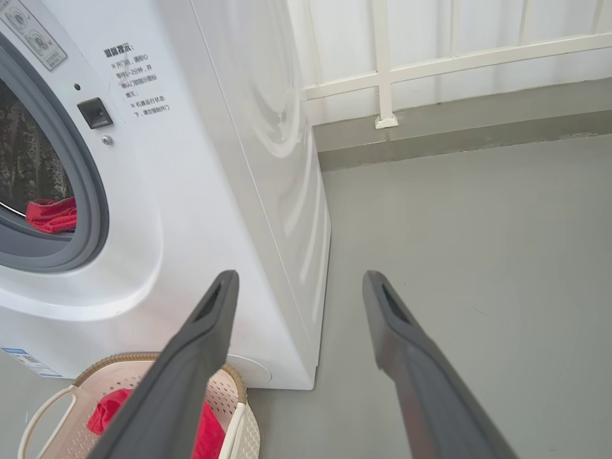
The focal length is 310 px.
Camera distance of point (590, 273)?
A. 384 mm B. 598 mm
B

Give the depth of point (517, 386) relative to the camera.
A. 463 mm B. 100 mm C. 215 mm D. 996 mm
A

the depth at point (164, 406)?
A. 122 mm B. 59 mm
B

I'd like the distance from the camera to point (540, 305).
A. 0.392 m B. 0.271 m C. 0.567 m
C

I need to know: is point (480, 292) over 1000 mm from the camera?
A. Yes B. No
B

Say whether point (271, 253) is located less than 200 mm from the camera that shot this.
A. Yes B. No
B

